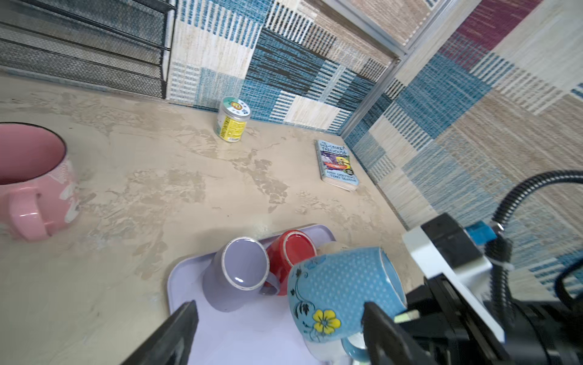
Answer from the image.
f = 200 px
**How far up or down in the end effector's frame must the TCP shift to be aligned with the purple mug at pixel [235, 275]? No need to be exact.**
154 millimeters down.

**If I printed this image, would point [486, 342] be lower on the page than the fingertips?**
Yes.

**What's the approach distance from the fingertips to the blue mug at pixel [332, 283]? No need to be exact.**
75 millimeters.

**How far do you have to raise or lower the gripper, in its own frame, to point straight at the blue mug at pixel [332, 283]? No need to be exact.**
93 millimeters down.

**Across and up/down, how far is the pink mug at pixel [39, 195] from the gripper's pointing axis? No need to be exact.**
272 millimeters to the left, then 35 millimeters down.

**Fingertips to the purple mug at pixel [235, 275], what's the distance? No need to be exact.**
213 millimeters.

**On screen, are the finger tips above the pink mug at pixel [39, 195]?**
No.

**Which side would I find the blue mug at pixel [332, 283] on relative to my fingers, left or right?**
Right.

